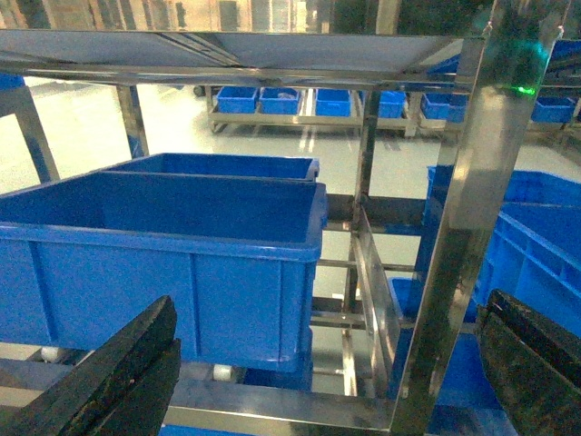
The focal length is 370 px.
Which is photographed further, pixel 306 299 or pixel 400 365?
pixel 306 299

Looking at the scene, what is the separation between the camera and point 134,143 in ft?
3.388

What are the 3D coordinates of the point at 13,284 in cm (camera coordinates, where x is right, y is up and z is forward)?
(-34.2, -7.0, 43.9)

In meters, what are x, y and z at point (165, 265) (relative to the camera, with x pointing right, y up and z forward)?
(-0.145, -0.043, 0.402)

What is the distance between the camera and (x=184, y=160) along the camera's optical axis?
3.505ft

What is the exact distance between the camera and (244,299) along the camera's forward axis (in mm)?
409

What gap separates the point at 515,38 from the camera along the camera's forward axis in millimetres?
199

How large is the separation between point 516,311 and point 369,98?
0.901 metres

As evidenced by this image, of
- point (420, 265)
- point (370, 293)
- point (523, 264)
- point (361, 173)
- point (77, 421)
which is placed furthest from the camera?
point (361, 173)

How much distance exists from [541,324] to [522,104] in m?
0.181

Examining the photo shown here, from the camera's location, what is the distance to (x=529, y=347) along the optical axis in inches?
3.28

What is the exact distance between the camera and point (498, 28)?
0.197 meters

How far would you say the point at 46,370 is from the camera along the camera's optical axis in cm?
44.4

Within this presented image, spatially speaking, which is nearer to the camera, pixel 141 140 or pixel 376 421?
pixel 376 421

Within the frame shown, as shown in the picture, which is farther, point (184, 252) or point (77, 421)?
point (184, 252)

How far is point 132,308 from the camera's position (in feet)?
1.415

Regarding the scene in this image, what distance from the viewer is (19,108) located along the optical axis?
38.09 inches

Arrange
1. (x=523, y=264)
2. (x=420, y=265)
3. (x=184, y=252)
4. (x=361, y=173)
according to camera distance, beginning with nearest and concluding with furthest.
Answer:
(x=420, y=265) → (x=184, y=252) → (x=523, y=264) → (x=361, y=173)

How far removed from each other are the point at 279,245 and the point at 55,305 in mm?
293

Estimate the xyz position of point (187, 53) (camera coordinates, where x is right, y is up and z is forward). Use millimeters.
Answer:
(-115, 181, 381)

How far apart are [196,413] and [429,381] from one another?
25.1 cm

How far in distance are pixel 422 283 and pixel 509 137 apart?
12.7 cm

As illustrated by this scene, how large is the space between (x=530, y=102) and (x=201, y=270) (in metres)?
0.327
